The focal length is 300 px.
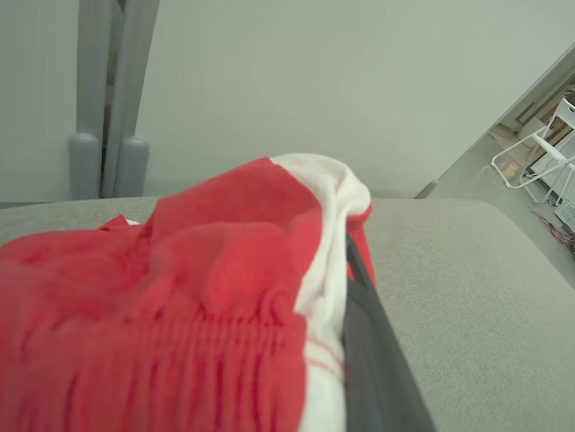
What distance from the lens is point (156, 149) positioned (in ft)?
1.810

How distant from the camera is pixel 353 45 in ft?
1.691

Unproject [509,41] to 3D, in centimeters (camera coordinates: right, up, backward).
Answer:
(51.0, 40.4, -62.6)

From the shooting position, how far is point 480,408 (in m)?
0.292

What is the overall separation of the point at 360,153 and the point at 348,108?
16.2cm

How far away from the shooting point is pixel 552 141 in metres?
2.631

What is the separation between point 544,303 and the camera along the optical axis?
52.9cm

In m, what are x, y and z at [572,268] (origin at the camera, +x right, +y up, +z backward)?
(2.050, -0.382, -1.915)

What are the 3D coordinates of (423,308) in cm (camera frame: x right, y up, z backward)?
(17.0, -11.6, -36.1)

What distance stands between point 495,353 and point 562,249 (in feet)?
8.271

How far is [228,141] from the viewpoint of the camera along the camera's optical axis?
59.2cm

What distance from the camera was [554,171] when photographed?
8.626 feet

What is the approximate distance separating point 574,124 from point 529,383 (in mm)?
2599

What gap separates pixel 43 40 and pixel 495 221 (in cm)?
90.5

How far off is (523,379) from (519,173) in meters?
3.249

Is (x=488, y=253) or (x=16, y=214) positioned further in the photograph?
(x=488, y=253)

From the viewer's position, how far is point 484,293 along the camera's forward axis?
447 millimetres

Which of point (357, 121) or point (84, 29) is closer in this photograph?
point (84, 29)

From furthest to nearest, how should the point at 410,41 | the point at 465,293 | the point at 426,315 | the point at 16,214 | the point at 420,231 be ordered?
the point at 410,41, the point at 420,231, the point at 465,293, the point at 426,315, the point at 16,214

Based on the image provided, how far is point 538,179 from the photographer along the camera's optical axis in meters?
2.783

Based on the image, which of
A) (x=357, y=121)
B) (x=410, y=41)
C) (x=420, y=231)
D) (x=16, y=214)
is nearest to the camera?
(x=16, y=214)

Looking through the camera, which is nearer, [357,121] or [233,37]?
[233,37]

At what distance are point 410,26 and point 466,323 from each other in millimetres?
510
